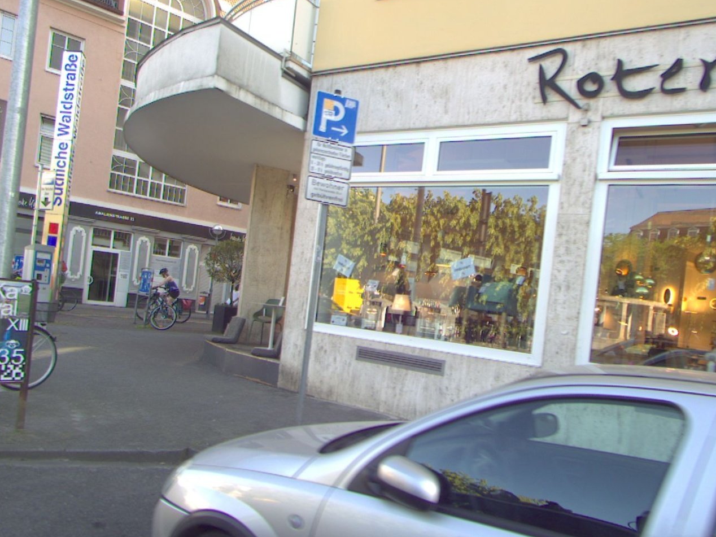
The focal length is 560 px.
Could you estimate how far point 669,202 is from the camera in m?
10.2

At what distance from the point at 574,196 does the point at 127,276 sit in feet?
69.7

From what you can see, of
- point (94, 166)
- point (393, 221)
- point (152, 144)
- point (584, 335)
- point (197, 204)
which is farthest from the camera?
point (197, 204)

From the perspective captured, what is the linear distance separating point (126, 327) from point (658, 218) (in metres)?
13.0

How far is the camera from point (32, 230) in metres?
11.1

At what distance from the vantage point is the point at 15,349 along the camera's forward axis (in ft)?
16.2

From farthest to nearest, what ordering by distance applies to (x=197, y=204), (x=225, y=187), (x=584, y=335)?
(x=197, y=204) → (x=225, y=187) → (x=584, y=335)

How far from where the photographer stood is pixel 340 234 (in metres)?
8.12

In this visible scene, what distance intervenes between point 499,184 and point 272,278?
17.5ft

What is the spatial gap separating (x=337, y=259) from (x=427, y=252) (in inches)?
389

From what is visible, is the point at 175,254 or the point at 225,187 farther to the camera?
the point at 175,254

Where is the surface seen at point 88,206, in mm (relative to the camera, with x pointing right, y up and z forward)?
(-10455, 2289, 22486)

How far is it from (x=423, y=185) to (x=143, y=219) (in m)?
19.4

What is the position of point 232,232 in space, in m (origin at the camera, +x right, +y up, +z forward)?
(-5.72, 1.53, 25.96)

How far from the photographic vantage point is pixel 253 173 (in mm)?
10991

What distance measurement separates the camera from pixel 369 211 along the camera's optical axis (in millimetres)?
8827

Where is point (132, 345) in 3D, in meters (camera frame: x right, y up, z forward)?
(-4.43, -1.47, 11.17)

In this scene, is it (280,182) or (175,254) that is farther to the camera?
(175,254)

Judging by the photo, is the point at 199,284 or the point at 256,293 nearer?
the point at 256,293

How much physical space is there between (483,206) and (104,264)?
2038 centimetres

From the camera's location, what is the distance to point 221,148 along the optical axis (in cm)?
973

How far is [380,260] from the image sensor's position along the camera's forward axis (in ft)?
30.3

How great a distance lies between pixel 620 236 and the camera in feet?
35.1
